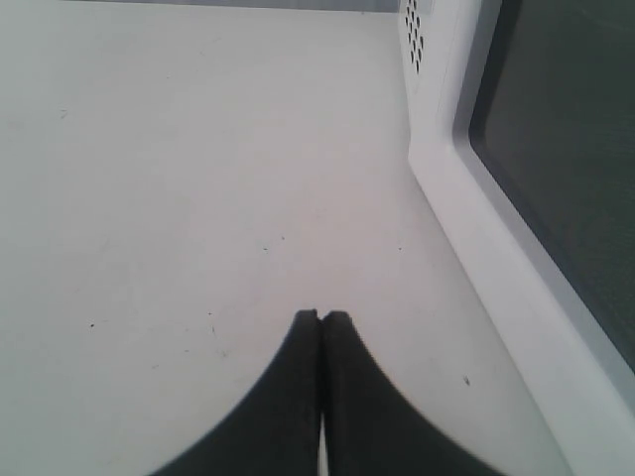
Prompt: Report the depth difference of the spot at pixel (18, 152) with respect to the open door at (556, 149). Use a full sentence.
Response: Along the optical axis, the spot at pixel (18, 152) is offset behind the open door at (556, 149) by 0.167 meters.

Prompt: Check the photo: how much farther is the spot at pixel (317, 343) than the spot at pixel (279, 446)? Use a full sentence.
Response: Relative to the spot at pixel (279, 446), the spot at pixel (317, 343) is further back by 0.032 meters.

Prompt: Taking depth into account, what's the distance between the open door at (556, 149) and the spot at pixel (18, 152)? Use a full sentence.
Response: The open door at (556, 149) and the spot at pixel (18, 152) sit about 0.384 meters from each other.

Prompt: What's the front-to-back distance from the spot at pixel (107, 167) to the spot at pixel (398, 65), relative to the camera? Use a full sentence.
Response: Compared with the spot at pixel (107, 167), the spot at pixel (398, 65) is farther from the lens by 0.163 meters.

